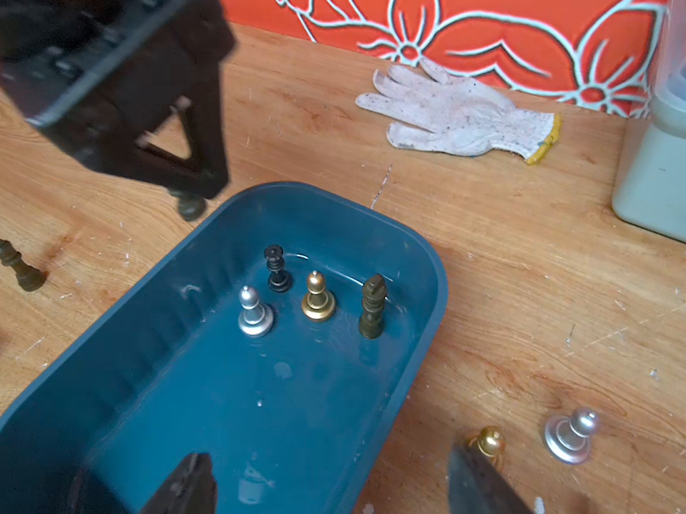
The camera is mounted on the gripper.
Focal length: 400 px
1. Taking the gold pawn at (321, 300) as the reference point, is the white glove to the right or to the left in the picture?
right
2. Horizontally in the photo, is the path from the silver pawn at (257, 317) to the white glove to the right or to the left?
right
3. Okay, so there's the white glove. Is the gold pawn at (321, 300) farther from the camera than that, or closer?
closer
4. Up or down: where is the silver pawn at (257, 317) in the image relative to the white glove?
down
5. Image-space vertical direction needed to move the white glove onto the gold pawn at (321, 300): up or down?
down
